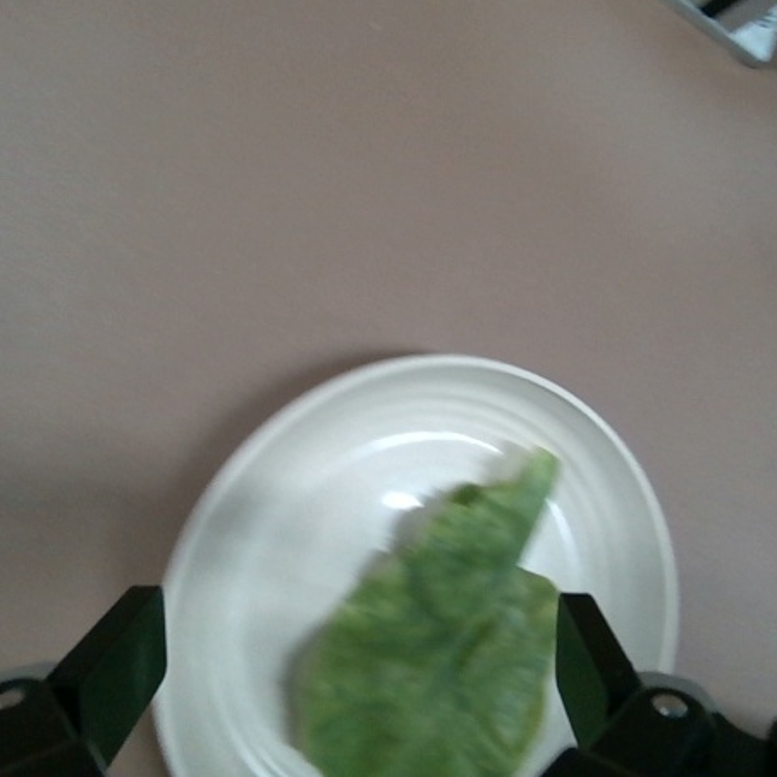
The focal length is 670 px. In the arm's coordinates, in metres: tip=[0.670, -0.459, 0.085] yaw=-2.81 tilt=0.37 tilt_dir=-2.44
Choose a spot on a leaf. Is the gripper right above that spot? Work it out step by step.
Leaf: pixel (423, 678)
Spot straight below the gripper: (300, 555)
Offset right in the picture: about 0.045 m
Offset up in the picture: about -0.048 m
Picture right, in the arm's axes = (cos(yaw), sin(yaw)) = (cos(-2.81), sin(-2.81)) = (-0.946, -0.326)
Picture up, in the arm's axes = (-sin(yaw), cos(yaw)) = (0.326, -0.946)
Move = offset right * picture right + offset up * picture up = 0.045 * (-0.946, -0.326) + (-0.048) * (0.326, -0.946) = (-0.058, 0.031) m
Target = tip + move = (0.670, -0.459) + (-0.058, 0.031) = (0.612, -0.428) m
Length of the move = sqrt((-0.058)^2 + 0.031^2) = 0.066 m
Lined up (within 0.02 m)? 0.066 >= 0.02, so no
